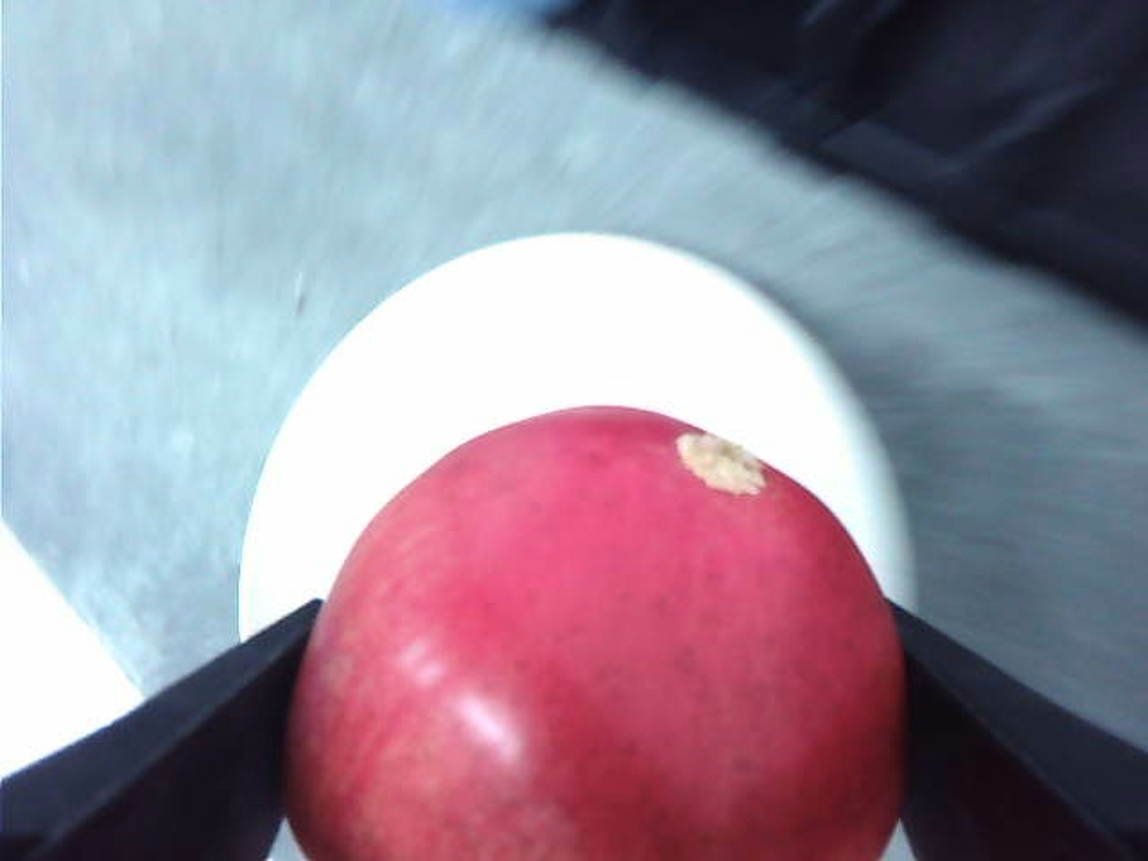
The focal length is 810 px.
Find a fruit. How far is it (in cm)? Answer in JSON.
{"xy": [603, 644], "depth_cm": 7.6}
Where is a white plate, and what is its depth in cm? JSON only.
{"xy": [540, 323], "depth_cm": 27.0}
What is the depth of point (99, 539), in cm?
32.7
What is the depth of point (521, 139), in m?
0.303
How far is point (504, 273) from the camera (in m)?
0.268
